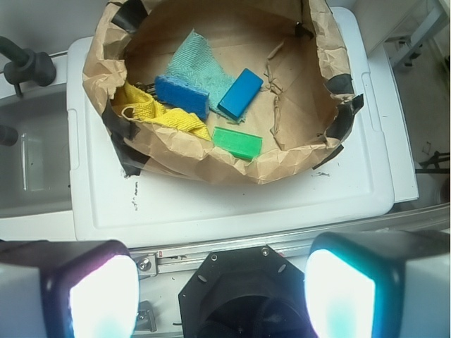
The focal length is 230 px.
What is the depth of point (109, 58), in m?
0.21
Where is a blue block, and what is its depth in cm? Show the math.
Pixel: (241, 92)
Edges: (230, 87), (251, 101)
Apparent size = √((251 - 230)² + (101 - 87)²) = 25 px
Physical size ≈ 3.0 cm
Distance = focal length · physical size / apparent size = 230 · 3.0 / 25 = 27.6 cm
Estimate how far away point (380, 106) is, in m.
0.30
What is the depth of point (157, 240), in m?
0.28
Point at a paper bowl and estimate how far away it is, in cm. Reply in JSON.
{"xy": [211, 165], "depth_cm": 18.8}
